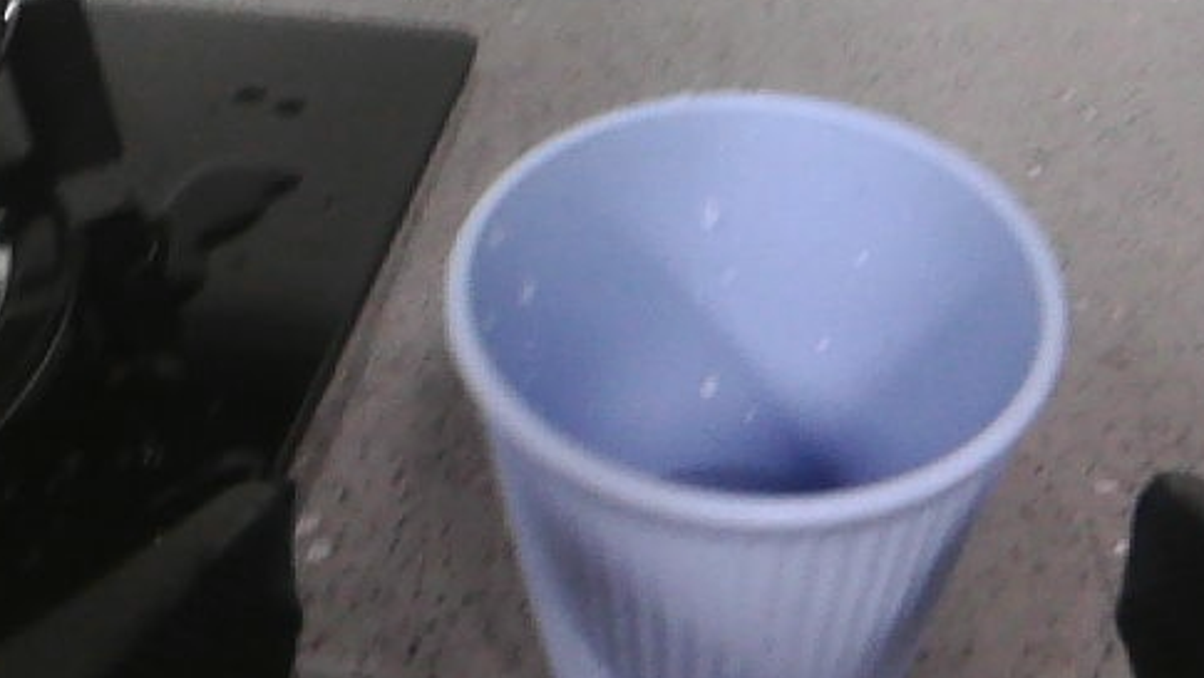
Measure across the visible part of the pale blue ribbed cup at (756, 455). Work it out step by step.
Actual size ≈ 7.6 cm
Edges: (513, 531), (1059, 362)
Apparent size = sqrt((1059 - 513)^2 + (531 - 362)^2) = 572 px
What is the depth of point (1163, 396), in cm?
29.8
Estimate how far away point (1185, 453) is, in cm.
28.5
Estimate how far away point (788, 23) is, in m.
0.43
